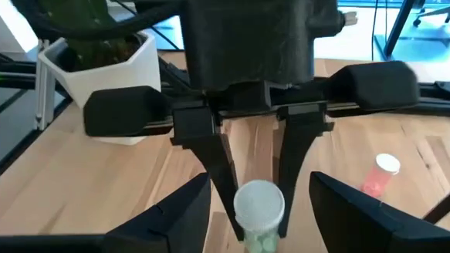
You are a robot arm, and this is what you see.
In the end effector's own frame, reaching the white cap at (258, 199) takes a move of 0.1cm to the left, 1.8cm down and 1.3cm forward.
